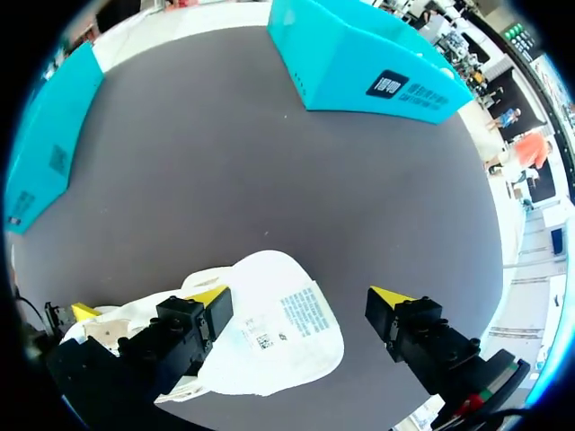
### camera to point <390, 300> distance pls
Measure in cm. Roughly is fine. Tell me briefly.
The depth of point <390, 300> is 9 cm.

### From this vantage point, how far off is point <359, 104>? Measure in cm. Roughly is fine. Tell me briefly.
Point <359, 104> lies at roughly 23 cm from the camera.

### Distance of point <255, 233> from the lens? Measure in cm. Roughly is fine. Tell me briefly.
From the viewpoint of this photo, point <255, 233> is 19 cm away.

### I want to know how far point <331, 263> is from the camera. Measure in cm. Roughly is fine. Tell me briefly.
The estimated depth of point <331, 263> from the camera is 20 cm.

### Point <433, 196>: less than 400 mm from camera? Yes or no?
yes

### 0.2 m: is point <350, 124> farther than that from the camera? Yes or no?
yes

